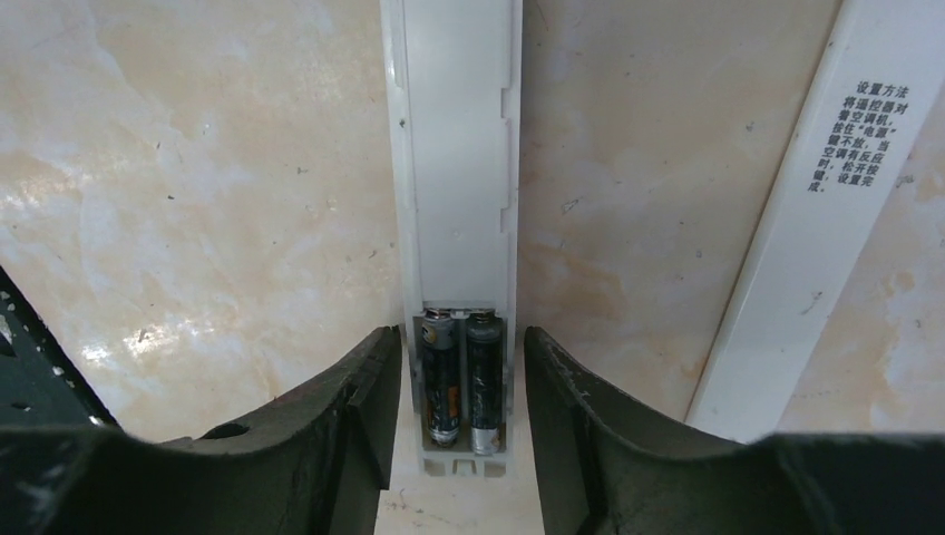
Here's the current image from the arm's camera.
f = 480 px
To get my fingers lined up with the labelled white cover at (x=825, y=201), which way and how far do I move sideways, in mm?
right 100 mm
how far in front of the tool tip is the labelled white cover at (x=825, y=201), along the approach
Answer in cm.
around 1.7 cm
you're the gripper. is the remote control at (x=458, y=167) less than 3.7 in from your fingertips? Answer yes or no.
yes
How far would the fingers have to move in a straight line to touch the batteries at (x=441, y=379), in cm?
around 1.9 cm
